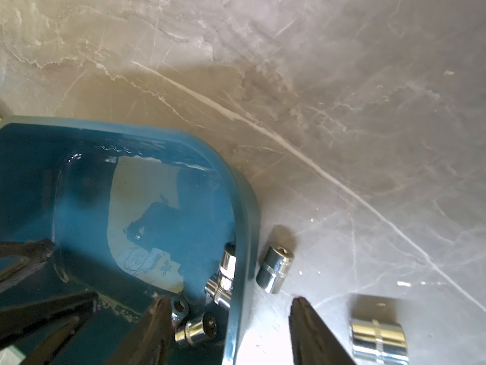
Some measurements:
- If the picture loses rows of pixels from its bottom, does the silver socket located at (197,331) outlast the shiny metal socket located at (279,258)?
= no
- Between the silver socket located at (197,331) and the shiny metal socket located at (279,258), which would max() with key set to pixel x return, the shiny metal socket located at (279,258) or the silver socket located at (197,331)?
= the shiny metal socket
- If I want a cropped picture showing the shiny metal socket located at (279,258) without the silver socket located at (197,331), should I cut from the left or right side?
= left
